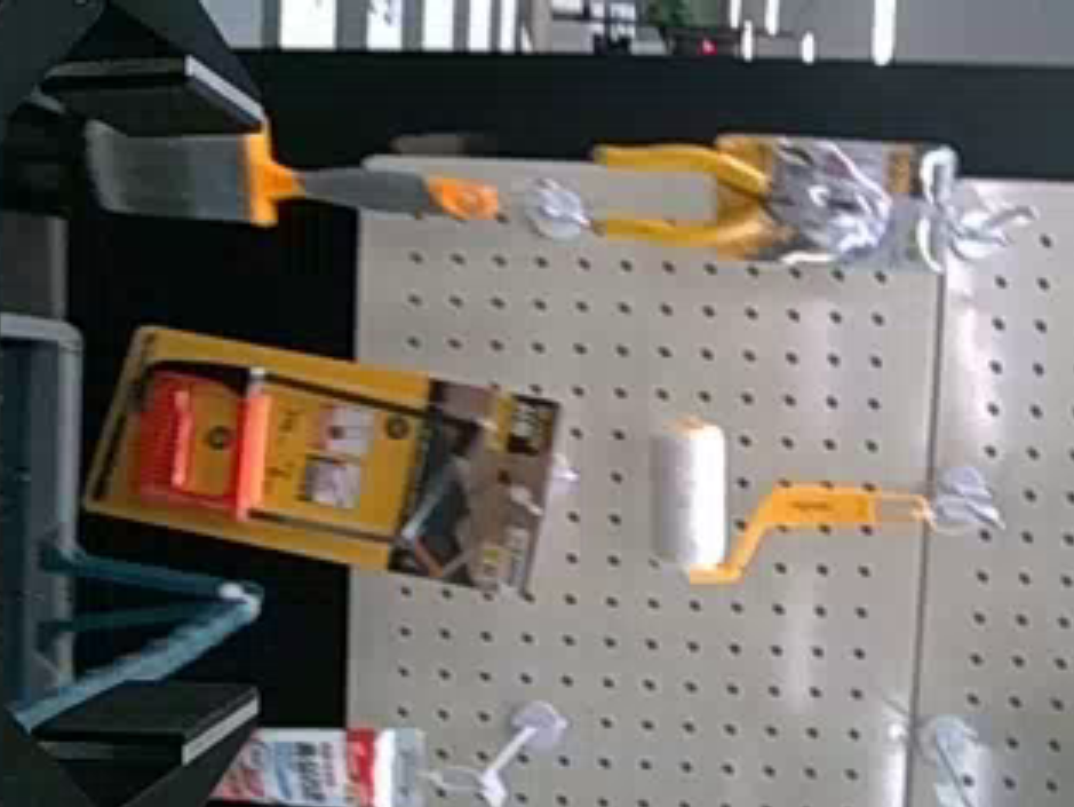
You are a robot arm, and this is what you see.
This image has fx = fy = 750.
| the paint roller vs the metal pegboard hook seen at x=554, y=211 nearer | The paint roller |
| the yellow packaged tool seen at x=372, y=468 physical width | 11.6 cm |
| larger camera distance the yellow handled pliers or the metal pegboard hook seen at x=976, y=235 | The metal pegboard hook |
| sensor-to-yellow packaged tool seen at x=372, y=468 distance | 44.9 cm |
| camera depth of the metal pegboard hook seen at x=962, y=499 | 50.6 cm |
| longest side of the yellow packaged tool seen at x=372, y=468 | 26.5 cm |
